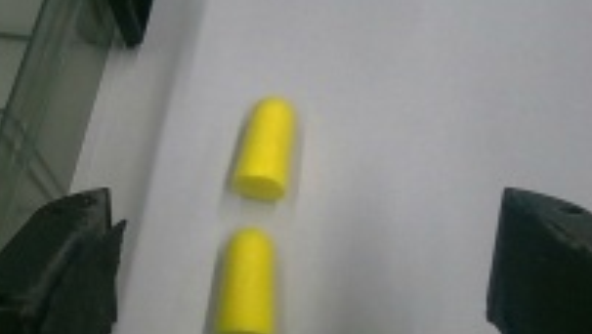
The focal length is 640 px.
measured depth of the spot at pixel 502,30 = 177mm
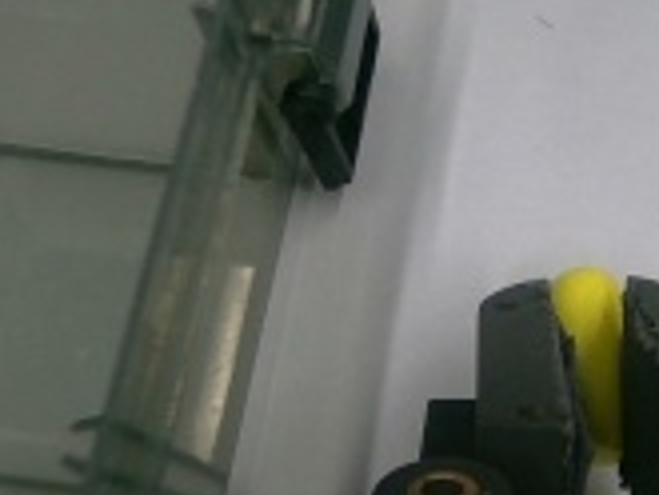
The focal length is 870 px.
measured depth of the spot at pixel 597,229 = 127mm
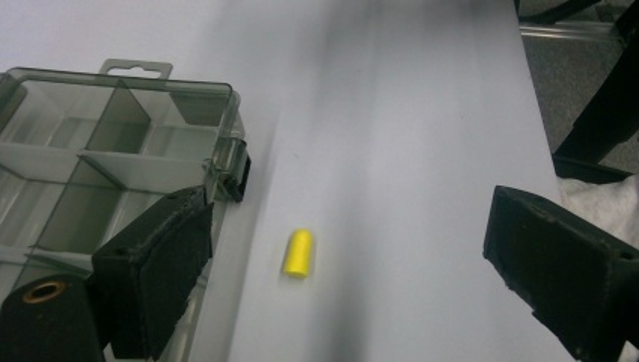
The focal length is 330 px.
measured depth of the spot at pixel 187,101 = 189mm
